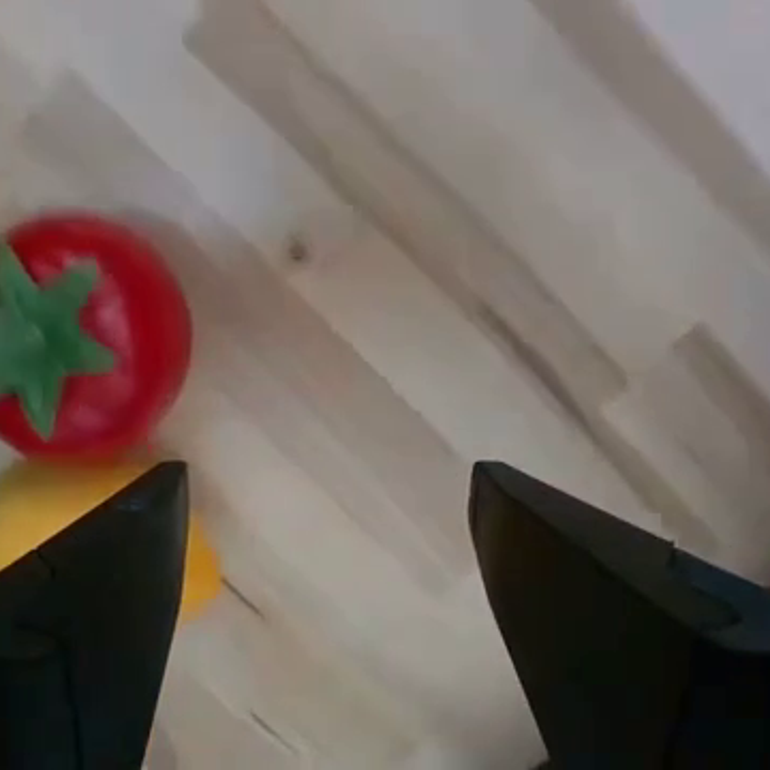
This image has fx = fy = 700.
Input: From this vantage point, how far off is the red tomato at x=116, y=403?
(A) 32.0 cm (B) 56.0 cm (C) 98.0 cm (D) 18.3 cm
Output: D
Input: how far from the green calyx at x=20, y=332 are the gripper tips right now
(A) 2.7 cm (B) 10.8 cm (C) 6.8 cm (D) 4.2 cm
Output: B
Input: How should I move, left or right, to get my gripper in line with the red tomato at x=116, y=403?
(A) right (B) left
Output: B
